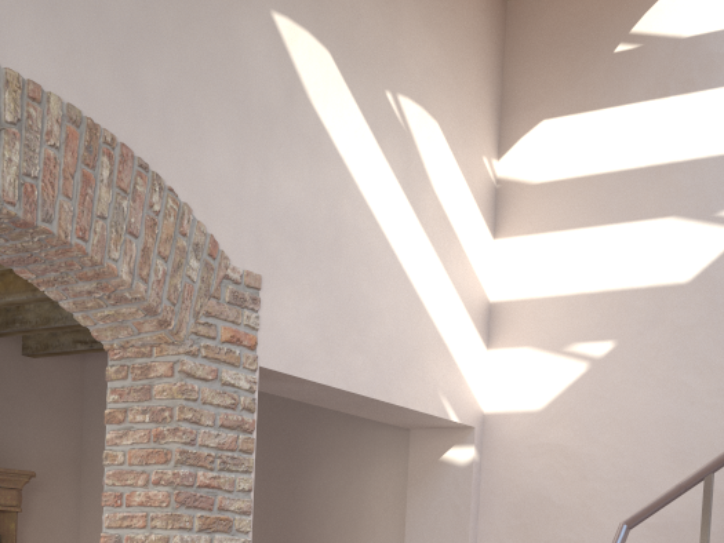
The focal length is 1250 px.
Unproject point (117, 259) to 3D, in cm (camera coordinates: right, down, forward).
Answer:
(-82, -3, 444)

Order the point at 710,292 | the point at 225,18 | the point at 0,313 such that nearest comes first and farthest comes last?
the point at 225,18
the point at 710,292
the point at 0,313

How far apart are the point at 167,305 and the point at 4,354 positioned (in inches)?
135

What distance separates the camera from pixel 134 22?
15.3ft

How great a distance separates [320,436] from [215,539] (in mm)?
2451

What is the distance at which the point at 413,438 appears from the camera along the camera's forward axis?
666cm

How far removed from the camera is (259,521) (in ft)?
23.6

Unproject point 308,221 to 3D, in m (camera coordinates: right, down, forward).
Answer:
(-0.22, -0.19, 5.41)

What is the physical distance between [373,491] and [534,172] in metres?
1.79

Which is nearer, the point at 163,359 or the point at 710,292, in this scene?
the point at 163,359

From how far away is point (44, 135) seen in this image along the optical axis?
4.23 metres

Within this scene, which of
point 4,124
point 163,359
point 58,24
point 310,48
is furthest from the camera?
point 310,48

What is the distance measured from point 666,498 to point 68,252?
2.45 metres

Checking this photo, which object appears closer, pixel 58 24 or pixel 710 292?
pixel 58 24

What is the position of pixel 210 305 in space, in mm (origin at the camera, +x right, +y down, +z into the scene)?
(-558, 122, 4802)

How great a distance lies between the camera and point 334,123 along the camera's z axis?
5.63 metres

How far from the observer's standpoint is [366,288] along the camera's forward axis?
5726 mm

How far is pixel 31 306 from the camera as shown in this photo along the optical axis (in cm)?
704

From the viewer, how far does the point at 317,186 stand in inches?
216

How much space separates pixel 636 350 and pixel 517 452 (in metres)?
0.76

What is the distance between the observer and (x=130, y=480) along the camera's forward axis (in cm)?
468

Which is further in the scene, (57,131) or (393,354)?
(393,354)

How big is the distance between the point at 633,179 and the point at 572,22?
0.87 m
